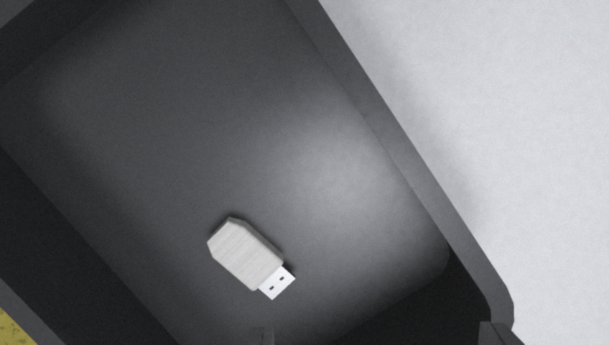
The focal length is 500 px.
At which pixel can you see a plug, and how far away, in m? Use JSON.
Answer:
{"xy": [250, 257], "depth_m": 0.205}

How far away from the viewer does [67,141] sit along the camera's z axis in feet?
0.654

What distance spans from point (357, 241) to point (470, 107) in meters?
0.072

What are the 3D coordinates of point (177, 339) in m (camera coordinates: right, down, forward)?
(-0.057, 0.075, 0.225)

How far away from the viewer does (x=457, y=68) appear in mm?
195

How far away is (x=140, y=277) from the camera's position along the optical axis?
216 mm

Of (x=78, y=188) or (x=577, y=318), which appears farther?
(x=577, y=318)

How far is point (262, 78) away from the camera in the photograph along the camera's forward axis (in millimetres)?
193

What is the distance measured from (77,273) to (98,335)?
26mm

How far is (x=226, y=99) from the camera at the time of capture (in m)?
0.195

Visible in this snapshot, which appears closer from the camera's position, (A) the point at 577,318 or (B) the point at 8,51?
(B) the point at 8,51

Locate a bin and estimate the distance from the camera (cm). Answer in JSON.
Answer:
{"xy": [201, 150], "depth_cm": 20.1}

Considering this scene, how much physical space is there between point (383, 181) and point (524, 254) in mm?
72

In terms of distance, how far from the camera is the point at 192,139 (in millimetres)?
200

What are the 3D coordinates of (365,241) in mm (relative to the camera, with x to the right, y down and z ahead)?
(26, 29, 212)

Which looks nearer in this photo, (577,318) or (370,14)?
(370,14)

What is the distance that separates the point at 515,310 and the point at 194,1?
18.9 cm

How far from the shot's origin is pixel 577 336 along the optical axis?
23.0cm

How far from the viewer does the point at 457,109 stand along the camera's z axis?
0.656 ft
